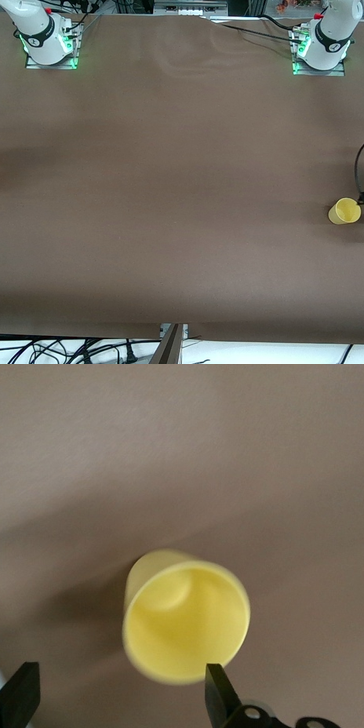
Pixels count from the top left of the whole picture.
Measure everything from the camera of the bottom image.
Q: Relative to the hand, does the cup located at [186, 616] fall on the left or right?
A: Right.
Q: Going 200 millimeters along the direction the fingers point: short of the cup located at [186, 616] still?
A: No.
